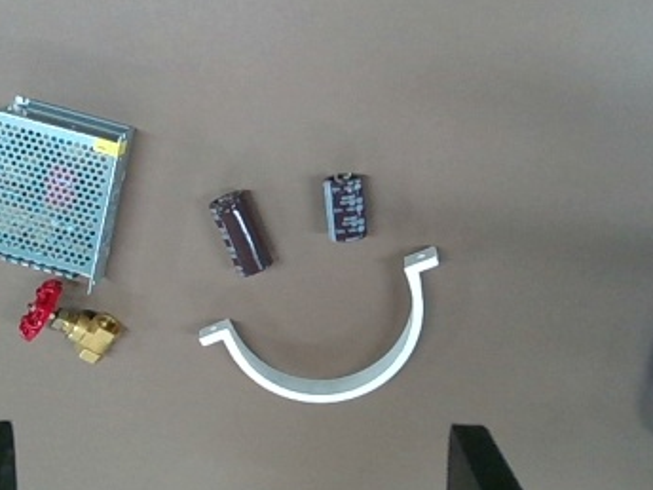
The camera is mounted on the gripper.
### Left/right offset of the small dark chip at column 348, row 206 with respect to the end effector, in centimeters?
6.2 cm right, more or less.

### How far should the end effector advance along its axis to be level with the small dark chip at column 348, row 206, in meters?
Roughly 0.389 m ahead of the tips.

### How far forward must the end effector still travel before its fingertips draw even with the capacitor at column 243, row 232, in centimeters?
About 40.2 cm along the axis.

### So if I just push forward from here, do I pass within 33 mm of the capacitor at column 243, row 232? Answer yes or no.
Yes.

